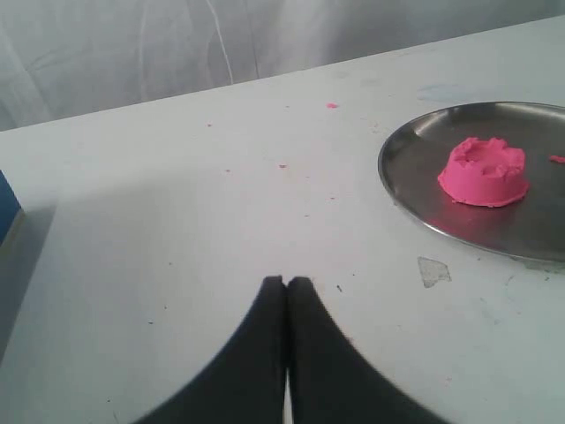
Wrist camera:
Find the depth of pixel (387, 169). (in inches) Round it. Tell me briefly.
17 in from the camera.
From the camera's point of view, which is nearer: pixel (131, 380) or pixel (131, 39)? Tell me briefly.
I'd say pixel (131, 380).
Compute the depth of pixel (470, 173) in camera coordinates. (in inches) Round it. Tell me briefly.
Close to 15 in.
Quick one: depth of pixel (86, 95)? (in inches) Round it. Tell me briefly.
Close to 30 in.
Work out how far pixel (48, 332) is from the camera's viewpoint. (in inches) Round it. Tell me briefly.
Around 13 in.
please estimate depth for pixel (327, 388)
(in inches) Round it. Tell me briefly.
Roughly 3 in from the viewpoint.
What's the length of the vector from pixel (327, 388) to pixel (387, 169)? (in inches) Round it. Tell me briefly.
About 15 in.
